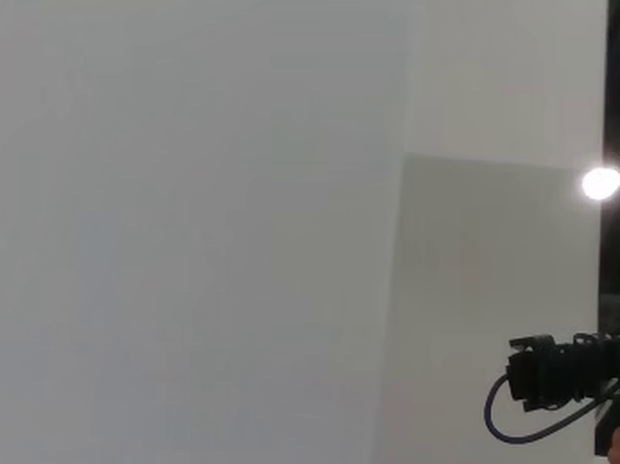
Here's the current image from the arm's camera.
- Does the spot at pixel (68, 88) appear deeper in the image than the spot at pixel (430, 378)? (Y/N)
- N.
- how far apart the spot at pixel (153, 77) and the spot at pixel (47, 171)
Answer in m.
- 0.132 m.
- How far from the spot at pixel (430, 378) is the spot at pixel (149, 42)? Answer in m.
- 1.080 m.
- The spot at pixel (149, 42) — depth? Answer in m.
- 1.042 m.
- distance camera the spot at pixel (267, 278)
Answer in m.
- 0.946 m.
